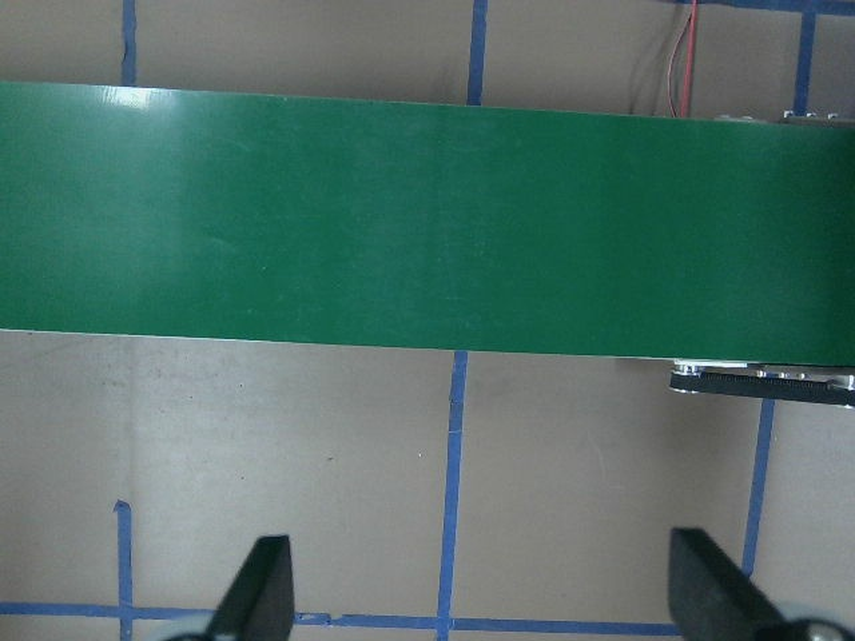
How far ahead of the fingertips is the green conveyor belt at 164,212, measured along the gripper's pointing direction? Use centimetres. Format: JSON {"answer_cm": 22.6}
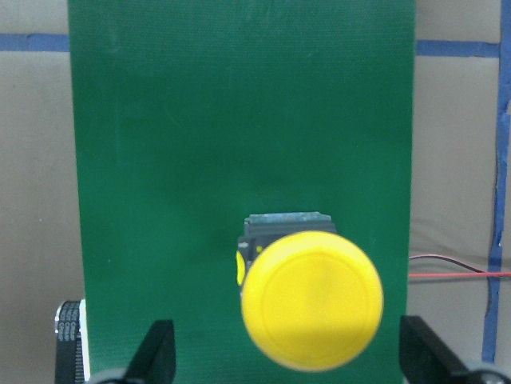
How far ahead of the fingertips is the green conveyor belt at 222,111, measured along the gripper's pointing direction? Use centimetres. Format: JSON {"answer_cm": 1.2}
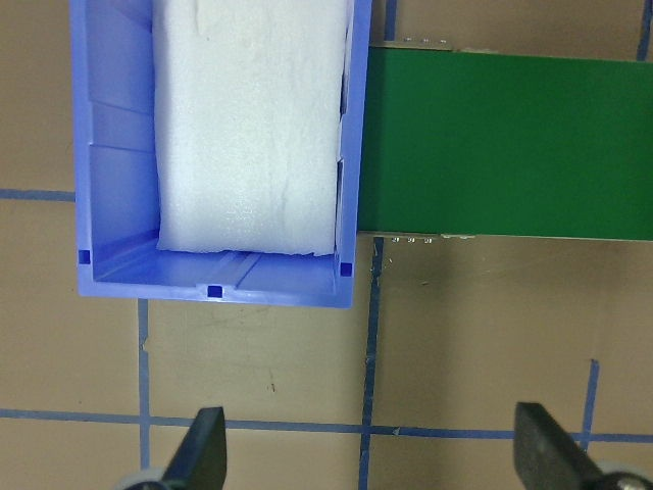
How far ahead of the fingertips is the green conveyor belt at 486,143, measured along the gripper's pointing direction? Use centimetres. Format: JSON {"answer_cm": 25.1}
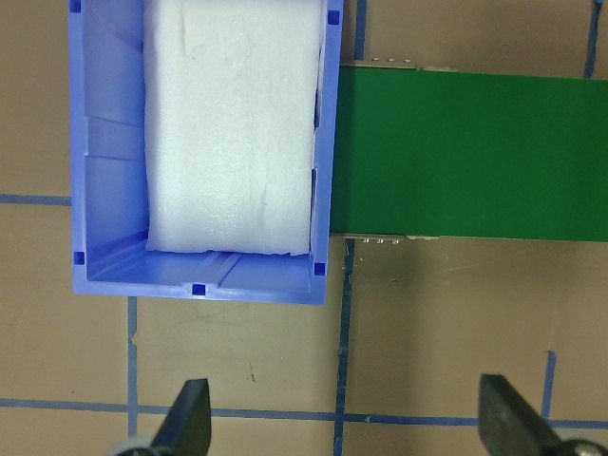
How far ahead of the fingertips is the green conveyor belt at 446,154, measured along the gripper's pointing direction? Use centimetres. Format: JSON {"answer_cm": 25.7}
